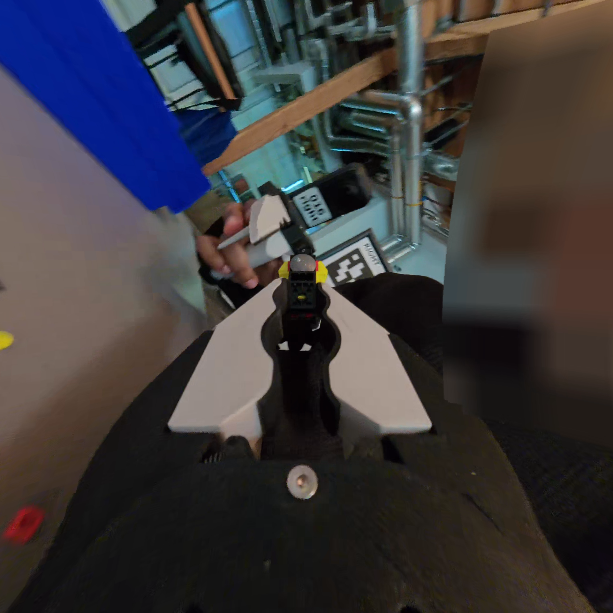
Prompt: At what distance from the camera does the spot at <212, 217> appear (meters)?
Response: Estimated at 4.429 m.

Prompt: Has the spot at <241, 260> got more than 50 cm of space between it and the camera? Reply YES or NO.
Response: NO

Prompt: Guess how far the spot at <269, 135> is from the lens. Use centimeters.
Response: It's roughly 251.5 cm from the lens.

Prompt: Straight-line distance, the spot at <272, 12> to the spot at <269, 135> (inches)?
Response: approx 122.2 in

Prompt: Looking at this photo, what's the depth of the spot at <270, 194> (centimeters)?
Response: Approximately 20.5 cm.

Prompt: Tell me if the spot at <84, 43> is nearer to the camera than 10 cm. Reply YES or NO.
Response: NO

